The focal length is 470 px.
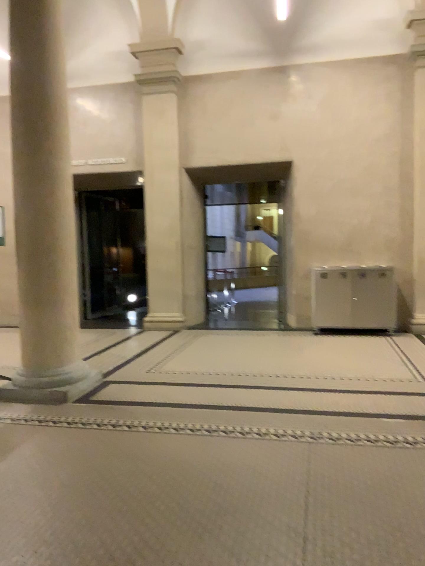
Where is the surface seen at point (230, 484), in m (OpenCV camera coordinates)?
(0.11, 1.18, 2.67)

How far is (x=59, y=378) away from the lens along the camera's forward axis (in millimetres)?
4453

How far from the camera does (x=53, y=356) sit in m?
4.35

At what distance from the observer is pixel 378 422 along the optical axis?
11.6ft

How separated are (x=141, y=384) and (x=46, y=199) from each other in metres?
1.98

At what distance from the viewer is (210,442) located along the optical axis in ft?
10.7

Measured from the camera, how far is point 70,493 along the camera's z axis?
8.54 ft

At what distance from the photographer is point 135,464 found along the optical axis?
2.94m

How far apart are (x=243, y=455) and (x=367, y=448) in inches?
32.2

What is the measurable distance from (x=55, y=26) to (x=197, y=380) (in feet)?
11.7

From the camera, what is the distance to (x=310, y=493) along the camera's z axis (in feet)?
8.38

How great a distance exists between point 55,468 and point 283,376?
2543 mm

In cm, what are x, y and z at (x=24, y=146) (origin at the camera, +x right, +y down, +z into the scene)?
(-171, -120, 430)

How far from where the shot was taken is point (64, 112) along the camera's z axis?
4.30 metres

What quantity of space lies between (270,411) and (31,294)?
240 centimetres

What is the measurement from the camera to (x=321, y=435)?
10.9ft

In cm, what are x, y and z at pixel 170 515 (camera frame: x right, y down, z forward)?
(-21, 120, 238)

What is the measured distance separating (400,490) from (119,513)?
1.50 metres
